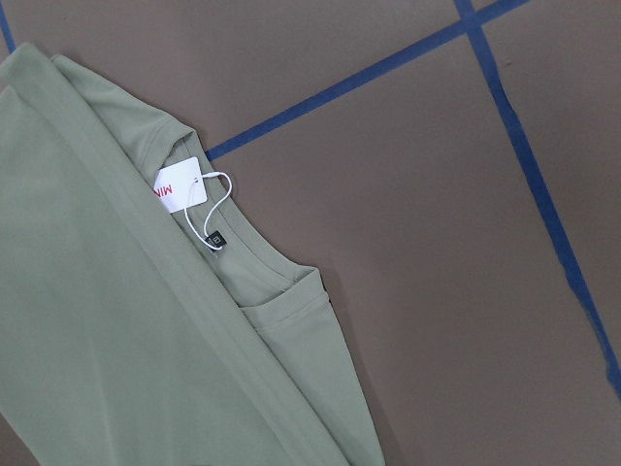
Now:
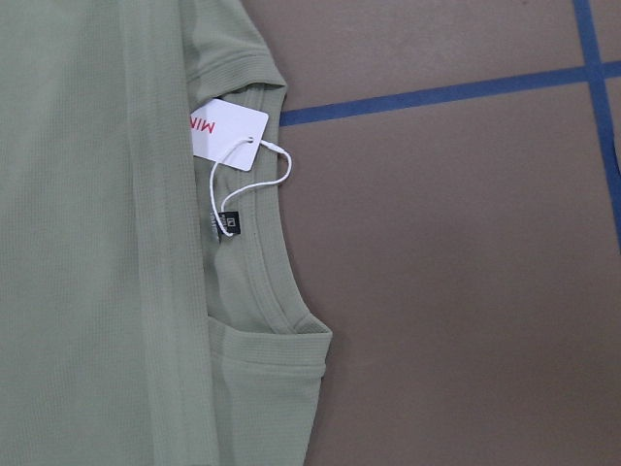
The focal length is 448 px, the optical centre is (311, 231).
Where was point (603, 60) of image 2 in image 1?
[476, 9]
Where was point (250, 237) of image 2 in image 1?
[233, 240]
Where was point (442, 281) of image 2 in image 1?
[383, 234]
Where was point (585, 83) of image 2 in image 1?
[465, 35]
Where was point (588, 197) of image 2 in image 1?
[486, 134]
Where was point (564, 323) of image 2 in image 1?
[487, 245]
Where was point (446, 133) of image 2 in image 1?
[359, 115]
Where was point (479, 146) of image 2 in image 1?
[387, 118]
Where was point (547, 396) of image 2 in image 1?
[486, 306]
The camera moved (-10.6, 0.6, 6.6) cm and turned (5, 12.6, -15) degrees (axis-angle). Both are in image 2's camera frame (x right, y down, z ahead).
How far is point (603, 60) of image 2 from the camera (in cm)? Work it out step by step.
Same point in image 1: (476, 9)
Lens distortion: small
Without the rotation = (476, 9) rotated by (-5, -12.6, 15) degrees = (409, 100)
Parallax in x = 409 - 603 = -194 px
Pixels from centre = 409 - 311 = 98 px
Depth = (focal length * move right - pixels from centre * move ahead) / parallax = (448 * (-10.6) - 98 * 6.6) / (-194) = (-4748.8 - 646.8) / (-194) = -5395.6 / (-194) = 27.8 cm
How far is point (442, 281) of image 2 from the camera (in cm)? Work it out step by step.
Same point in image 1: (383, 234)
Lens distortion: small
Without the rotation = (383, 234) rotated by (-5, -12.6, 15) degrees = (277, 278)
Parallax in x = 277 - 442 = -165 px
Pixels from centre = 277 - 311 = -34 px
Depth = (focal length * move right - pixels from centre * move ahead) / parallax = (448 * (-10.6) - (-34) * 6.6) / (-165) = (-4748.8 - (-224.4)) / (-165) = -4524.4 / (-165) = 27.4 cm
